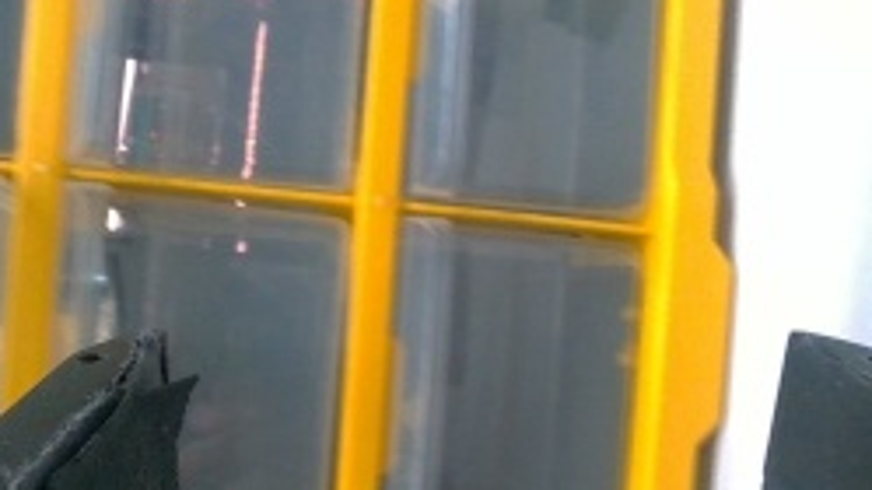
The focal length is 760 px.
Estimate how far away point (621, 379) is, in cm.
25.2
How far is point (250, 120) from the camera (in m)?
0.225
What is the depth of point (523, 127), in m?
0.239
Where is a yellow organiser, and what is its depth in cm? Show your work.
Position in the image: (358, 159)
Opposite edges: (8, 299), (726, 299)
Apparent size = 726 - 8 = 718 px
Actual size ≈ 21.5 cm
Depth = focal length · actual size / apparent size = 760 · 21.5 / 718 = 22.8 cm
